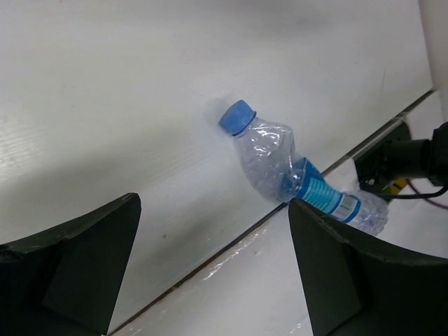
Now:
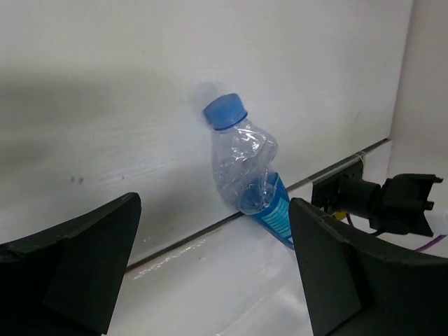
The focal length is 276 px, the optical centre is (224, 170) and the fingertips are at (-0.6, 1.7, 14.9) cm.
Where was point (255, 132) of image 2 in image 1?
[270, 127]
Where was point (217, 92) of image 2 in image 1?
[226, 103]
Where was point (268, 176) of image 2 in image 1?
[295, 162]
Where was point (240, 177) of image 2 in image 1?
[271, 171]
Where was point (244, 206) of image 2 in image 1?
[282, 195]
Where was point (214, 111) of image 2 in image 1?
[227, 120]
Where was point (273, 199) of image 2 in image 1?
[303, 180]
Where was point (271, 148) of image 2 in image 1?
[289, 136]
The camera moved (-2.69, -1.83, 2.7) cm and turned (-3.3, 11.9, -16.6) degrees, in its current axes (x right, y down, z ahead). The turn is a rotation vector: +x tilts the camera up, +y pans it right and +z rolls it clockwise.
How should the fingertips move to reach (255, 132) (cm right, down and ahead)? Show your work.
In image 1: (270, 127)
Lens distortion: small
Without the rotation = (270, 127) rotated by (3.3, -11.9, 16.6) degrees = (226, 118)
Shift in x = 226 − 255 = -29 px
Pixels from centre = 226 − 224 = 2 px
Depth = (focal length × move right − pixels from centre × move ahead) ÷ shift = (276 × (-2.69) − 2 × 2.7) ÷ (-29) = (-742.44 − 5.4) ÷ (-29) = -747.84 ÷ (-29) = 25.8 cm
Right of the camera = (x − centre x) × depth ÷ focal length = (255 − 224) × 25.8 ÷ 276 = 2.9 cm
Down from the camera = (y − centre y) × depth ÷ focal length = (132 − 170) × 25.8 ÷ 276 = -3.6 cm
From the fingertips = (right, down, depth) − fingertips = (2.9, -3.6, 25.8) − (-0.6, 1.7, 14.9) = (3.5, -5.3, 10.9) cm
Would closing now pinch that exact spot? no
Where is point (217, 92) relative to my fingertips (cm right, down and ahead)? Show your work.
In image 1: (226, 103)
Lens distortion: small
Without the rotation = (226, 103) rotated by (3.3, -11.9, 16.6) degrees = (191, 80)
Shift in x = 191 − 217 = -26 px
Pixels from centre = 191 − 224 = -33 px
Depth = (focal length × move right − pixels from centre × move ahead) ÷ shift = (276 × (-2.69) − (-33) × 2.7) ÷ (-26) = (-742.44 − (-89.1)) ÷ (-26) = -653.34 ÷ (-26) = 25.1 cm
Right of the camera = (x − centre x) × depth ÷ focal length = (217 − 224) × 25.1 ÷ 276 = -0.6 cm
Down from the camera = (y − centre y) × depth ÷ focal length = (92 − 170) × 25.1 ÷ 276 = -7.1 cm
From the fingertips = (right, down, depth) − fingertips = (-0.6, -7.1, 25.1) − (-0.6, 1.7, 14.9) = (0.0, -8.8, 10.2) cm
Would closing now pinch that exact spot? no
